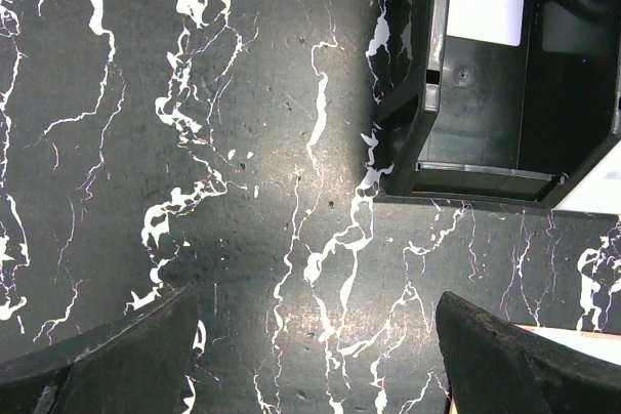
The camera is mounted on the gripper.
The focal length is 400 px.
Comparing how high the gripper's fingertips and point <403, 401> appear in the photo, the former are higher.
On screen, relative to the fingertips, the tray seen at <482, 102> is higher.
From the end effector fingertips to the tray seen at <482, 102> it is 21.5 cm.
